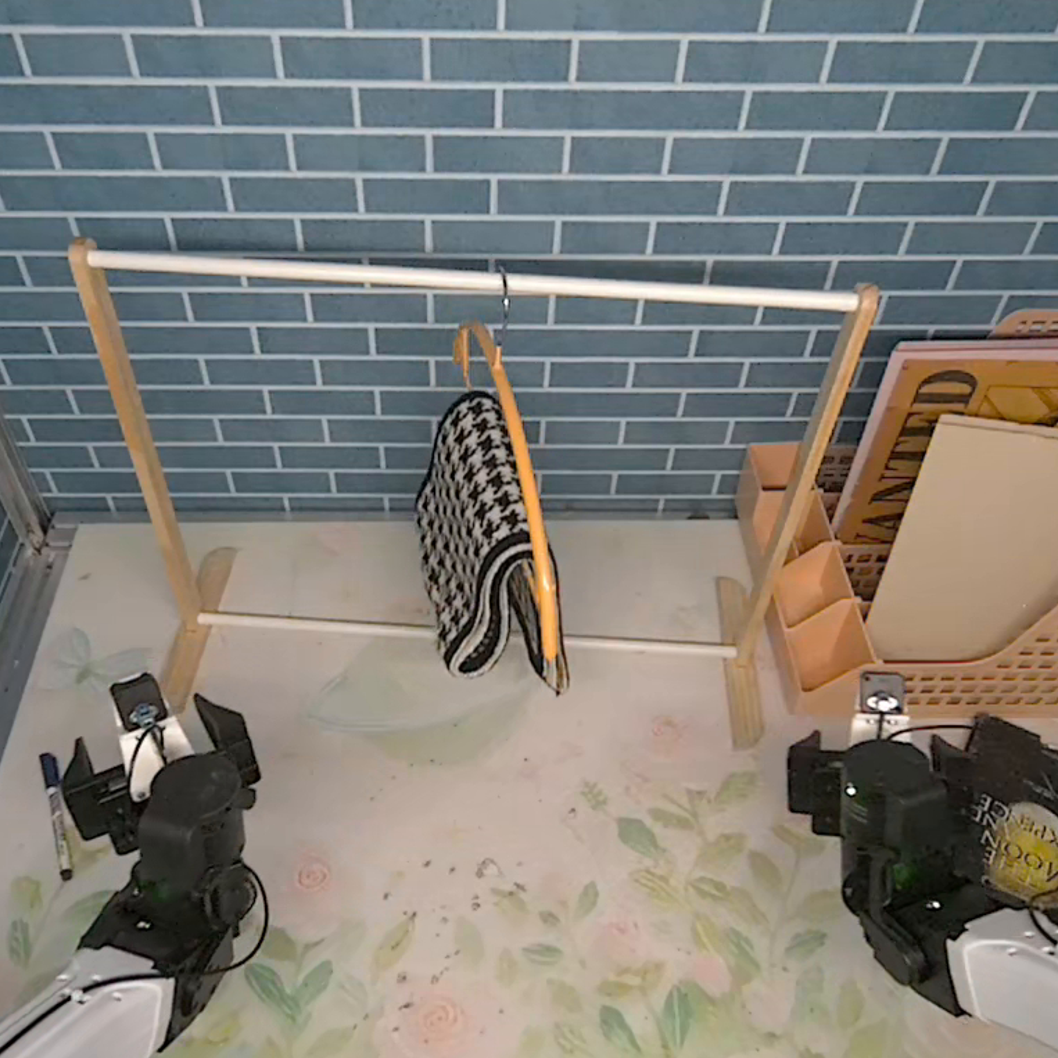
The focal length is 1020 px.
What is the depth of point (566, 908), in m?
0.924
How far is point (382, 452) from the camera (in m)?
1.201
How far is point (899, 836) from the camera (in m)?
0.676
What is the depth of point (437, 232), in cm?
98.5
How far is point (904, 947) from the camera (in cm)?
65.9
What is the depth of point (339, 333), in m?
1.070
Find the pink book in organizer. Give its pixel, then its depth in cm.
(924, 383), 97.3 cm
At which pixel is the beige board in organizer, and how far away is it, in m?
(1011, 509), 0.928 m
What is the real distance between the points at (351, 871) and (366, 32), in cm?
72.6
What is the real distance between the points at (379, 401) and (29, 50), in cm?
45.7
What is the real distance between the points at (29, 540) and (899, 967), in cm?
107.7
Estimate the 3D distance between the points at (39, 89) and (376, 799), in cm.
70.1
